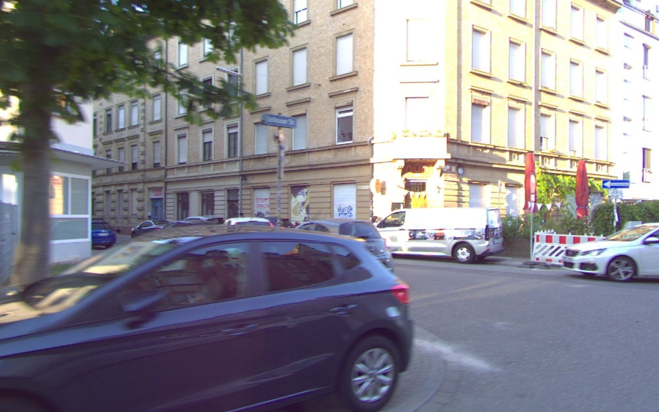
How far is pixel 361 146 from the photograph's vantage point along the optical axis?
2236cm

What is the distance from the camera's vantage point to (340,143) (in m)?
23.1

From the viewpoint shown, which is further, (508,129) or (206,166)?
(206,166)

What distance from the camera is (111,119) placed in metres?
37.2

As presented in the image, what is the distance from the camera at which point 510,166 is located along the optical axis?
24.5 metres

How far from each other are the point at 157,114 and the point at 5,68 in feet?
105

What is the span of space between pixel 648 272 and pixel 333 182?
14390 mm

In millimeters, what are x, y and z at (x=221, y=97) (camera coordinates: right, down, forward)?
(-1212, -1164, 4885)

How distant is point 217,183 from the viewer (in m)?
28.9

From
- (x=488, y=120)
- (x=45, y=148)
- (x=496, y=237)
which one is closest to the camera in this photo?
(x=45, y=148)

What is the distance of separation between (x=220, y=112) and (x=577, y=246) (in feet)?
35.9

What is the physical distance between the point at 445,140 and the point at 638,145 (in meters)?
19.8

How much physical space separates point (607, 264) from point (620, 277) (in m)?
0.39

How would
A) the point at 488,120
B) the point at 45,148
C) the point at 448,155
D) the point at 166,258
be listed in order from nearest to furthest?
1. the point at 166,258
2. the point at 45,148
3. the point at 448,155
4. the point at 488,120

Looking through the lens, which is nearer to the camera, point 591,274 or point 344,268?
point 344,268

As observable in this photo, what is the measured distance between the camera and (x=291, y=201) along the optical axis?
83.2 ft

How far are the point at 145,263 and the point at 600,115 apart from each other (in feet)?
109

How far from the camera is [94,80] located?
14.0ft

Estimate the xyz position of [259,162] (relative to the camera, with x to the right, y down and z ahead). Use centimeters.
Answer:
(-427, -255, 2668)

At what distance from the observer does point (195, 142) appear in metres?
30.3

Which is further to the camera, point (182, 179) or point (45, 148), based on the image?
point (182, 179)

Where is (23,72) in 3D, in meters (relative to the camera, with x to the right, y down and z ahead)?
(-2.90, -1.22, 4.05)

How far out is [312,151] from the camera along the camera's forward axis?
24263mm
